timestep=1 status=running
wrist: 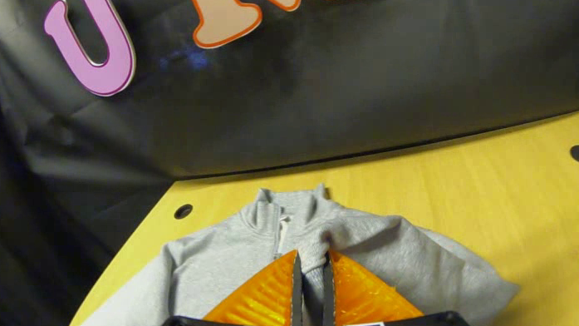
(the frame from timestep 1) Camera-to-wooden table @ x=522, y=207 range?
Approximately 0.278 m

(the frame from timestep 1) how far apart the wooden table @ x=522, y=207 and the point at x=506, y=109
Approximately 0.224 m

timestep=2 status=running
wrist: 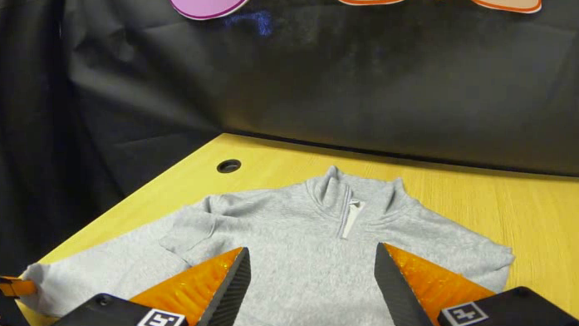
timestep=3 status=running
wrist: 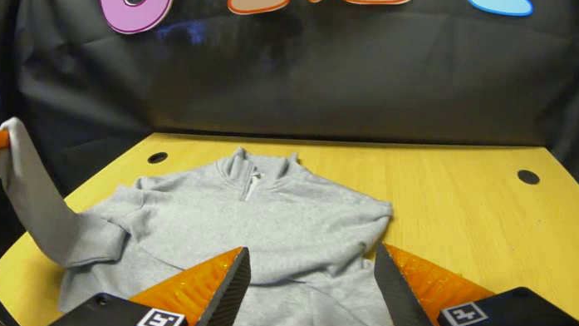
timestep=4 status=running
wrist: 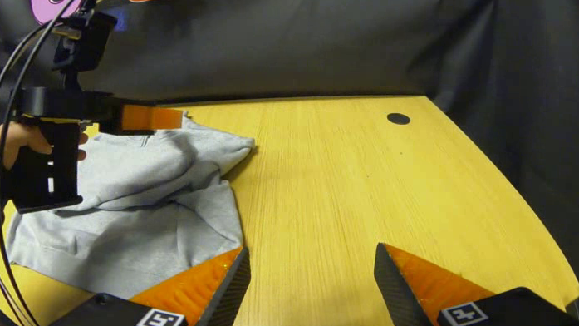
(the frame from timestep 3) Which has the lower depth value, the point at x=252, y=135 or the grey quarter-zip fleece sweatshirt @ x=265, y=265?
The grey quarter-zip fleece sweatshirt @ x=265, y=265

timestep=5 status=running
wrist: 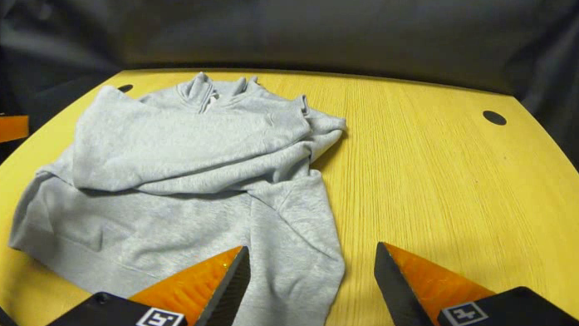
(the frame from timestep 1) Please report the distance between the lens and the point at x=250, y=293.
Approximately 0.097 m

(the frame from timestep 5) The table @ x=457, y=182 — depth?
Approximately 0.309 m

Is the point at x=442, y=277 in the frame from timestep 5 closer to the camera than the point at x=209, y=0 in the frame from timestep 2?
Yes

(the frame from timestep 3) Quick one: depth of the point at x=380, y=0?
Approximately 0.391 m

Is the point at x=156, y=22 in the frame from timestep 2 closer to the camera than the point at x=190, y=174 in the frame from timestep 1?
Yes

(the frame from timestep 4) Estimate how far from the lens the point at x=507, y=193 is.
Approximately 0.352 m

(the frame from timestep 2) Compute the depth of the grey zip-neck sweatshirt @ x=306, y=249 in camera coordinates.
Approximately 0.331 m

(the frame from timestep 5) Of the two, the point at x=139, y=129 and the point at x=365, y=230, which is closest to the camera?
The point at x=365, y=230

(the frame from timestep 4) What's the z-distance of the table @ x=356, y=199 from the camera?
Approximately 0.384 m

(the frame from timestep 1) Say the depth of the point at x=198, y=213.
Approximately 0.577 m

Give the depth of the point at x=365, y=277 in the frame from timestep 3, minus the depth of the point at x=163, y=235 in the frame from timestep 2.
-0.110 m

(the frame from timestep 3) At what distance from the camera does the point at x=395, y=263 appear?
Approximately 0.120 m

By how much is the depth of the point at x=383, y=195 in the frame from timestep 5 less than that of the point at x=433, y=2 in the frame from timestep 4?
0.194 m

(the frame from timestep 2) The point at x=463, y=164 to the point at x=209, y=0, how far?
Approximately 0.617 m

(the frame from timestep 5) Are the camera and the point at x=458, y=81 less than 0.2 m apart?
No

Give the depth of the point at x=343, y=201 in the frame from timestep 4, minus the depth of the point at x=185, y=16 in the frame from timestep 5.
-0.111 m

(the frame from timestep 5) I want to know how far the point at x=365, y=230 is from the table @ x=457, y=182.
Approximately 0.158 m

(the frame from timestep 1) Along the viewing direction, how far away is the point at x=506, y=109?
Approximately 0.373 m

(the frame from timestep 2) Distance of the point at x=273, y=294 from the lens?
Approximately 0.270 m

